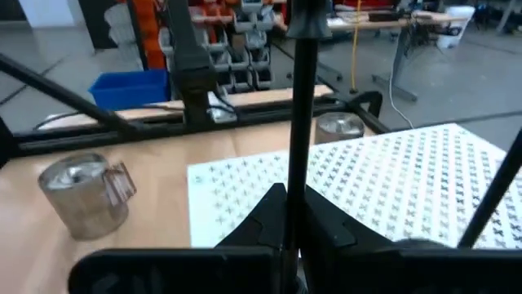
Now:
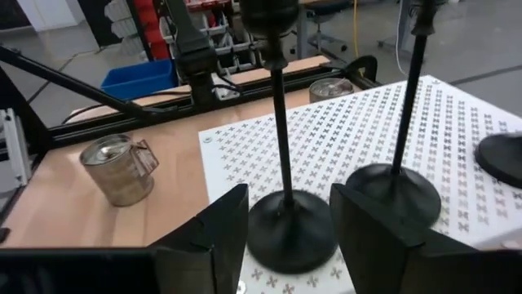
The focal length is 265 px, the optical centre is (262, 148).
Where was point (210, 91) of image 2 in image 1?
[205, 111]
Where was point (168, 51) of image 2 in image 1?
[165, 62]
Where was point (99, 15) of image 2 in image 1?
[98, 18]
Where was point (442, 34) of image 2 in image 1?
[432, 76]
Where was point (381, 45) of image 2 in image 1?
[375, 79]
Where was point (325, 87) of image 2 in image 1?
[333, 122]
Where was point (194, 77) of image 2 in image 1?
[189, 94]
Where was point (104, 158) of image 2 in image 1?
[70, 182]
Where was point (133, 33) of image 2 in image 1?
[130, 41]
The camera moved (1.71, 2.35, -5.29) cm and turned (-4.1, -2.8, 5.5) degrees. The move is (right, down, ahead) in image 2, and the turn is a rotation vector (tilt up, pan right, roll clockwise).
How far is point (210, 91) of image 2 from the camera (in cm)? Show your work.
In image 1: (205, 111)
Lens distortion: small
With the camera's turn undone = (205, 111) rotated by (4.1, 2.8, -5.5) degrees = (214, 97)
Shift in y = 97 - 91 = 6 px, too small to triangulate
Estimated depth ≈ 62.0 cm
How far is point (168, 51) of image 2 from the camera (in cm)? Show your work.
In image 1: (165, 62)
Lens distortion: small
With the camera's turn undone = (165, 62) rotated by (4.1, 2.8, -5.5) degrees = (169, 52)
Shift in x = 169 - 168 = 1 px, too small to triangulate
Estimated depth ≈ 242.1 cm
